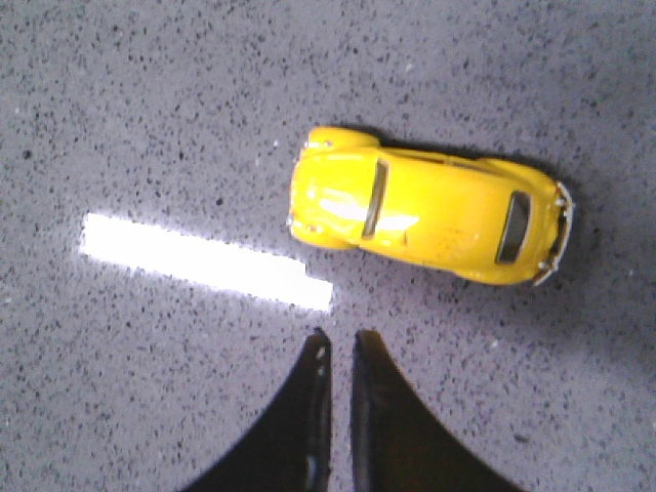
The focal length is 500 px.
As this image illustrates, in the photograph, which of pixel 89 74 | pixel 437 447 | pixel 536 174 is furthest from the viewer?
pixel 89 74

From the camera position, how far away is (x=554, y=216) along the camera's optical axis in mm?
189

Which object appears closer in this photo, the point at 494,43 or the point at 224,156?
the point at 494,43

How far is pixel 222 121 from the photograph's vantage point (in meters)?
0.23

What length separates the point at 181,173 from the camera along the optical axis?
0.757 ft

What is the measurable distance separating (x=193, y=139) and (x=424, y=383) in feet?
0.49

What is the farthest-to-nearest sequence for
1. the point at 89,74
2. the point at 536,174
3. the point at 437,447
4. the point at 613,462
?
the point at 89,74, the point at 613,462, the point at 536,174, the point at 437,447

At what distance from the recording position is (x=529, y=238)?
0.18 metres

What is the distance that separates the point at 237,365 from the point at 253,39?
5.78 inches

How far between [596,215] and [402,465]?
6.82 inches

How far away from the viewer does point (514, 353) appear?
213 millimetres

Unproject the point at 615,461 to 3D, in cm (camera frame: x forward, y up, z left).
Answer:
(21.0, -9.4, -11.8)

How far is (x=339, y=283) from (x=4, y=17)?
0.20 metres

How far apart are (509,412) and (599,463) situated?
41mm

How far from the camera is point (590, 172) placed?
8.01 inches

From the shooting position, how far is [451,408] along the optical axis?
21.9 centimetres

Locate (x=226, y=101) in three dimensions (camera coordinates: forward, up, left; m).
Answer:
(0.225, 0.060, 0.047)

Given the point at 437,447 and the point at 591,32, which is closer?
the point at 437,447

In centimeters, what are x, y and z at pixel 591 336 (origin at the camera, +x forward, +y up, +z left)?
(20.8, -4.2, -10.7)

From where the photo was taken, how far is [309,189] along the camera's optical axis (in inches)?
7.68

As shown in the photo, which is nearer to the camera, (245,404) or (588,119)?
(588,119)

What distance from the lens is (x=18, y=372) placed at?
25.1cm

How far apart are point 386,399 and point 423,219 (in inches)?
4.08
